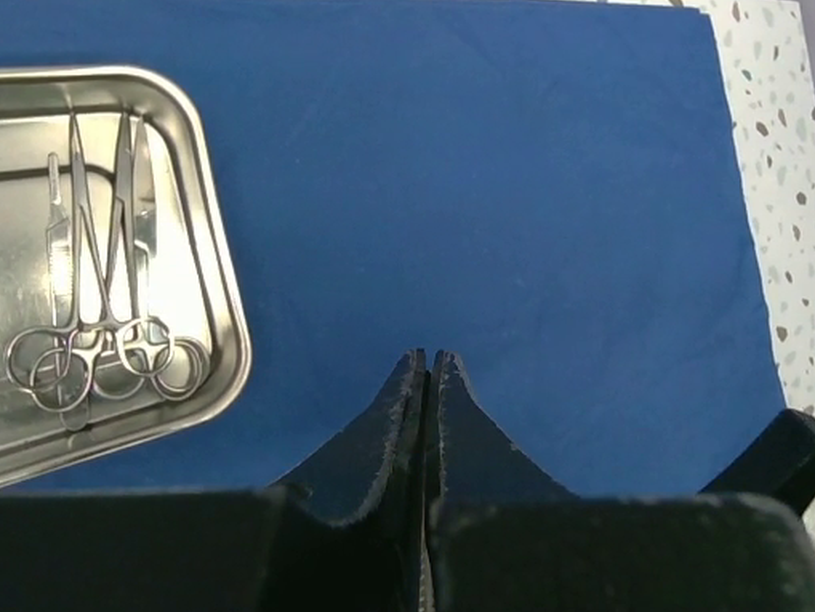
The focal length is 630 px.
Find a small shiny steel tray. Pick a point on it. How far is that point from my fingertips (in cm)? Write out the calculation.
Where the fingertips would meet: at (433, 356), depth ≈ 14.8 cm
Small shiny steel tray: at (7, 116), depth ≈ 27.9 cm
Ahead = object depth - fingertip depth = 27.9 - 14.8 = 13.1 cm
Right of the fingertips ≈ -20.1 cm
Down from the fingertips ≈ -8.7 cm
Total distance = sqrt(ahead^2 + right^2 + down^2) = sqrt(13.1^2 + (-20.1)^2 + (-8.7)^2) = 25.5 cm
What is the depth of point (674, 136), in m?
0.53
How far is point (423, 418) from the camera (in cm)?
10.1
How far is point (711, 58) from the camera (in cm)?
57.2
